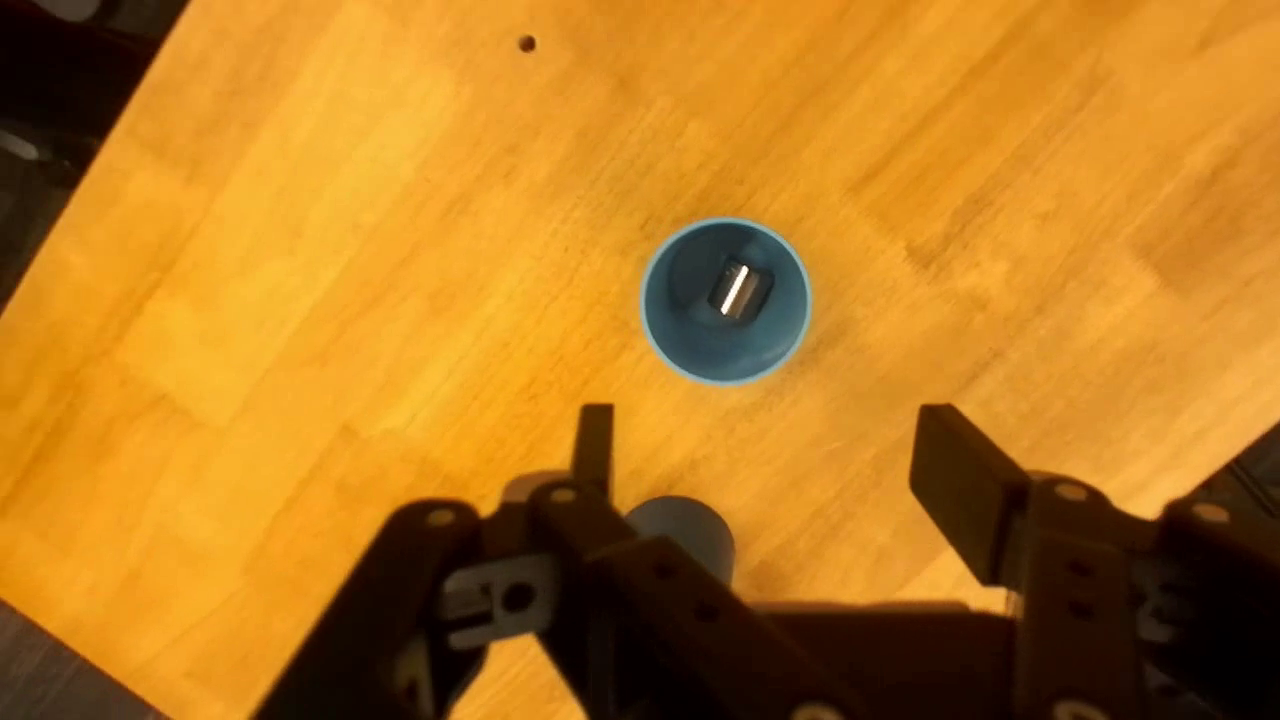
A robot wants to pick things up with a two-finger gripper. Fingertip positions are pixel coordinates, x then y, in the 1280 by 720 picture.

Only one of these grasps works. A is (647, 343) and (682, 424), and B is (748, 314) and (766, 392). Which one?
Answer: B

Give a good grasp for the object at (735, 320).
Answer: [[624, 288], [772, 377]]

